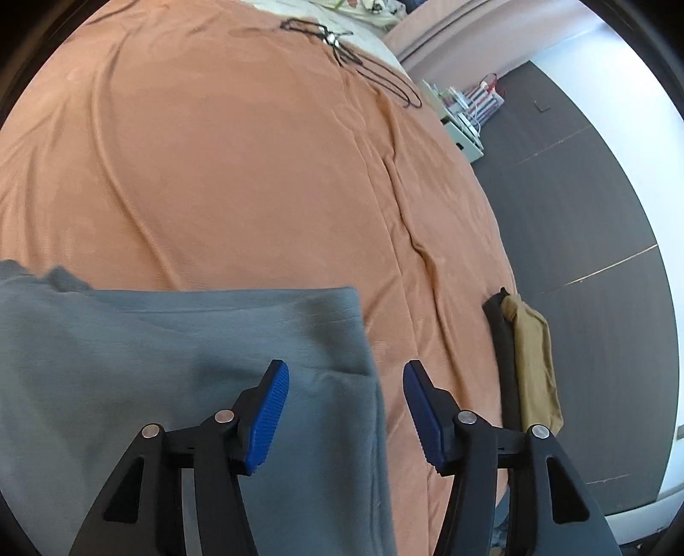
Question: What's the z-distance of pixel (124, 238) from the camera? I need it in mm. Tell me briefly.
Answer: Looks like 116 mm.

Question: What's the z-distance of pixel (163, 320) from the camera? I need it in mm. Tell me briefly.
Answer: Looks like 113 mm.

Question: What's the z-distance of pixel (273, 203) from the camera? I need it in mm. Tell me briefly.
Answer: Looks like 195 mm.

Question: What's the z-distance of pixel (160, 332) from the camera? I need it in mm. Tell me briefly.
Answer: Looks like 110 mm.

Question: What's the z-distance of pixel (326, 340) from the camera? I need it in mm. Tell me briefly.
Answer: Looks like 162 mm.

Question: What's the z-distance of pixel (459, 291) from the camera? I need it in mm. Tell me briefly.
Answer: Looks like 326 mm.

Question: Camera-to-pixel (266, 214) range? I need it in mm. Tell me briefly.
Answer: Roughly 188 mm.

